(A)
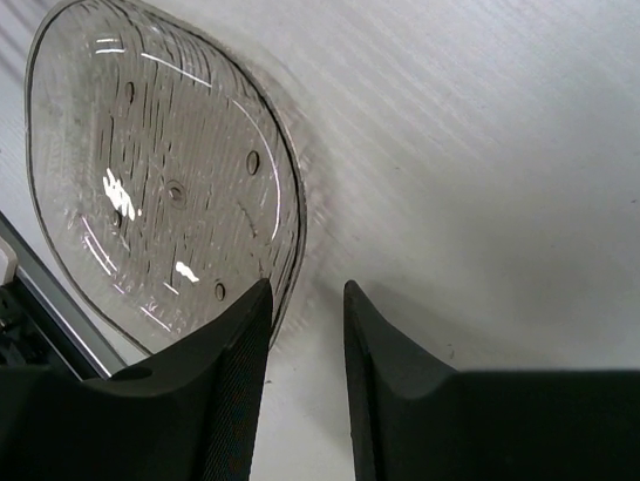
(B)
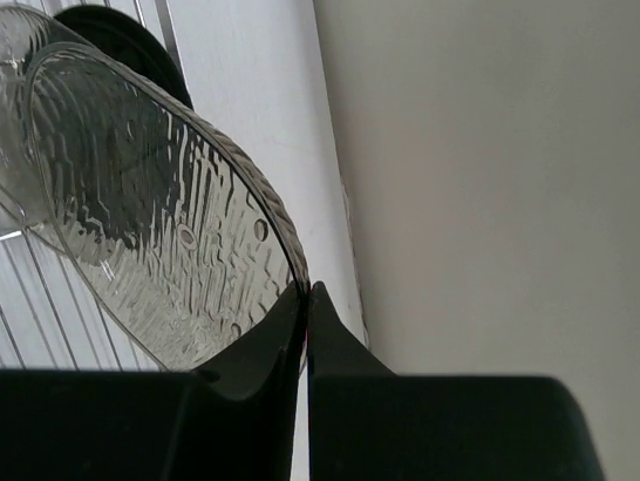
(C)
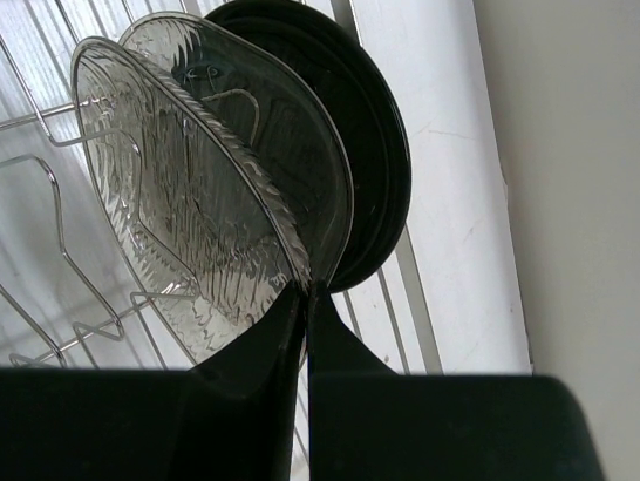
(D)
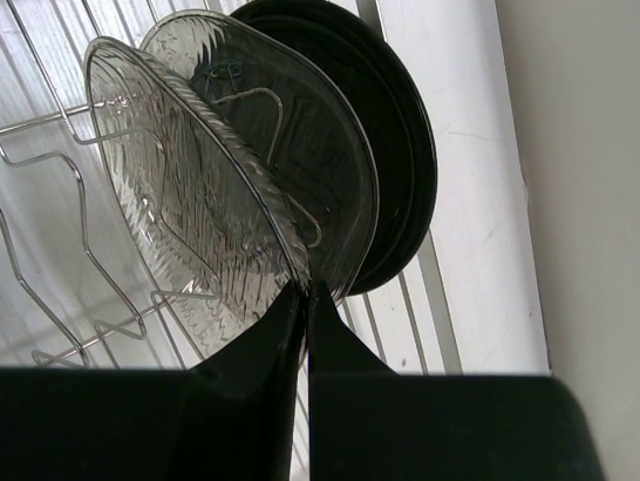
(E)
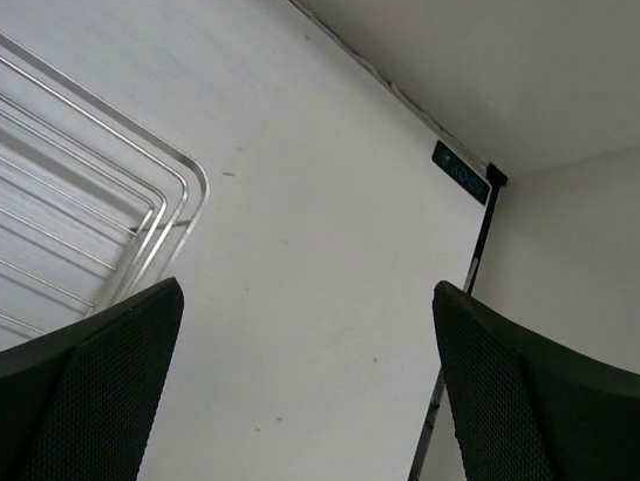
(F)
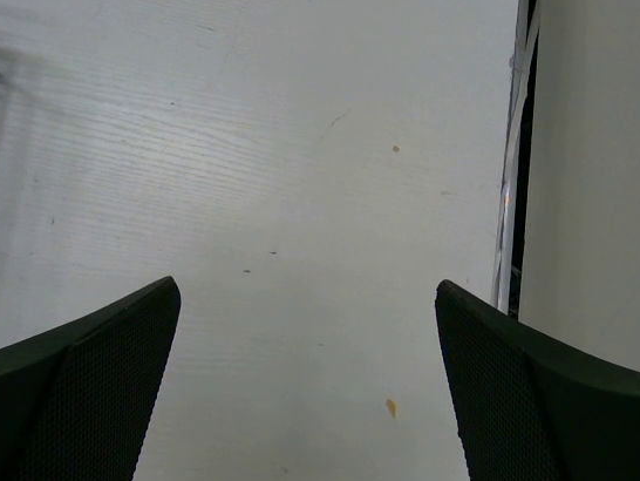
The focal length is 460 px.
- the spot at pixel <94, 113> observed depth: 30.4 cm.
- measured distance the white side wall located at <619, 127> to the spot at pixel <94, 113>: 36.2 cm.
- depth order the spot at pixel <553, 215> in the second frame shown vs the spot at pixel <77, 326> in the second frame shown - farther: The spot at pixel <553, 215> in the second frame shown.
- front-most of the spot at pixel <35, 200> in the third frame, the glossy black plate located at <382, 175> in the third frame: The glossy black plate located at <382, 175> in the third frame.
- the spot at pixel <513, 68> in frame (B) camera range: 41.3 cm.
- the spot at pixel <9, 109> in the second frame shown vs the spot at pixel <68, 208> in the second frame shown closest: The spot at pixel <68, 208> in the second frame shown.
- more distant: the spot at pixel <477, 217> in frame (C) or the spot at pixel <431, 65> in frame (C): The spot at pixel <477, 217> in frame (C).
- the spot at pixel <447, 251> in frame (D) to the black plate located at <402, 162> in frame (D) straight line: 25.5 cm.
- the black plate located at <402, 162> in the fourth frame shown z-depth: 19.5 cm.
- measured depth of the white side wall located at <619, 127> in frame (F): 31.8 cm.
